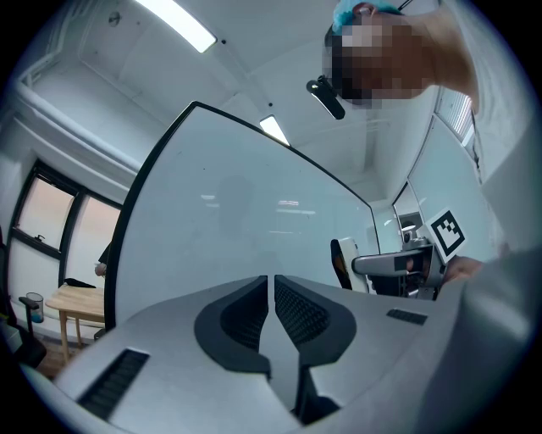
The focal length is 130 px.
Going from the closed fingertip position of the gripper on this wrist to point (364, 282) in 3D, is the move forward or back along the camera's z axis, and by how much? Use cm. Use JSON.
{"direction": "forward", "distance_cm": 4.1}

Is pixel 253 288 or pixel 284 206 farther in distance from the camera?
pixel 284 206

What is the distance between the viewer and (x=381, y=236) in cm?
209.8

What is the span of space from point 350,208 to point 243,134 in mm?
581

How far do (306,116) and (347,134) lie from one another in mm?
865

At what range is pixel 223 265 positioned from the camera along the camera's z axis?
213mm

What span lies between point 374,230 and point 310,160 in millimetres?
717

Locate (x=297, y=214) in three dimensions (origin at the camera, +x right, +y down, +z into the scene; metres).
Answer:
(0.074, -0.004, 0.356)

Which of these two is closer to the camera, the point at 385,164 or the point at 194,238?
the point at 194,238

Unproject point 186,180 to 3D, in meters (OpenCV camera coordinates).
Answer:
(-0.163, -0.070, 0.217)

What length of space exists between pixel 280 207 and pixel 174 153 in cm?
27.6

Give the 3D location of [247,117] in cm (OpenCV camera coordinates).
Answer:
(-36.4, -153.3, 167.8)

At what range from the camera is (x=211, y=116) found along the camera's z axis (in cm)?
28.9

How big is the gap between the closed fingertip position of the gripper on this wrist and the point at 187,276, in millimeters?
164

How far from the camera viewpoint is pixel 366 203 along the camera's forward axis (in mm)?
804

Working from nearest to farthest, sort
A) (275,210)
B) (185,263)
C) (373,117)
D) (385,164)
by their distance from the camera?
(185,263) → (275,210) → (373,117) → (385,164)

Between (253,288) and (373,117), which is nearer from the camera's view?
(253,288)

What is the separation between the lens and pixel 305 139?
6.957 feet

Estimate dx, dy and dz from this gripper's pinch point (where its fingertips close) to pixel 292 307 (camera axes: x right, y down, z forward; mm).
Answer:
(7, 13, -29)

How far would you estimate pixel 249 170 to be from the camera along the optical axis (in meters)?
0.31

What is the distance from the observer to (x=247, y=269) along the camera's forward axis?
23.5 cm

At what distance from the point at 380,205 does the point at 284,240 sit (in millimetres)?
3096

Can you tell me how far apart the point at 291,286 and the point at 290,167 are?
0.39 metres

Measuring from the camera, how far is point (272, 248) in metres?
0.28

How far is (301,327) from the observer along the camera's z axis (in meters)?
0.07

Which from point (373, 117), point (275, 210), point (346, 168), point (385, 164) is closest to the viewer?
point (275, 210)

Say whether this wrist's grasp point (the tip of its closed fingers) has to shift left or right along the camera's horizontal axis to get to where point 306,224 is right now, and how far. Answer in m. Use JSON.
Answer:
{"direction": "right", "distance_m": 0.093}
